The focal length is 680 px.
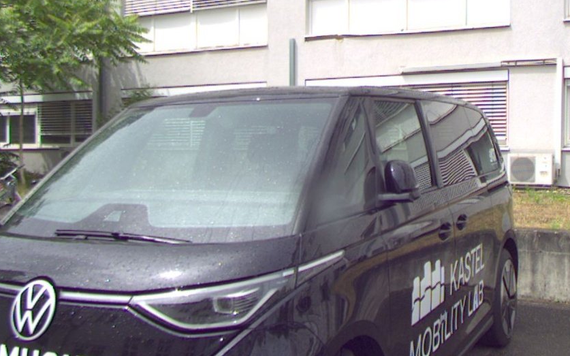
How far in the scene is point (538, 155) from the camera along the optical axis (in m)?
11.5

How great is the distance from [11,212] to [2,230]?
145mm

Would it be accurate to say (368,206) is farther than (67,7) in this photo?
No

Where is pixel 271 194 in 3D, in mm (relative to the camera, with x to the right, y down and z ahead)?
(-84, 103, 4607)

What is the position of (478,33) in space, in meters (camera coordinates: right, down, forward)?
(3.62, -2.59, 12.33)

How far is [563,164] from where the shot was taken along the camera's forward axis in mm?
11607

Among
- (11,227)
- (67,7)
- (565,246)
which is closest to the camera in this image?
(11,227)

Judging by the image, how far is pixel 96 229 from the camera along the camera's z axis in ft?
9.34

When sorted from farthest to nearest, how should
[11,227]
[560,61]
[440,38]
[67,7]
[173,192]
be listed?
[67,7] → [440,38] → [560,61] → [173,192] → [11,227]

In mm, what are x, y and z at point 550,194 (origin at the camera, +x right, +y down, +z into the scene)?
(4184, 244, 10385)

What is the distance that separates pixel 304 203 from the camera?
2.68 meters

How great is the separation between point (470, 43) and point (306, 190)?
10.5 m

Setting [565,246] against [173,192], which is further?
[565,246]

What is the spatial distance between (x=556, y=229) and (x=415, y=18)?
24.3ft

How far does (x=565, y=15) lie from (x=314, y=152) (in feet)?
33.3

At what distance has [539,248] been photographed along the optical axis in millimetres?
6696

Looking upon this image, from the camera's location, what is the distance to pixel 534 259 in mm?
6722

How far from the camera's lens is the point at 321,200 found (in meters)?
2.80

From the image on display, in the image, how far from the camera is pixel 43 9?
1290cm

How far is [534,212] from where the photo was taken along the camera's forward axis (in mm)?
7928

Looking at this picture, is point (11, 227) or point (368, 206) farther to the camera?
point (11, 227)

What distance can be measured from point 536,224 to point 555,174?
191 inches

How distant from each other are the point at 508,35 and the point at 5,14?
9.09 metres
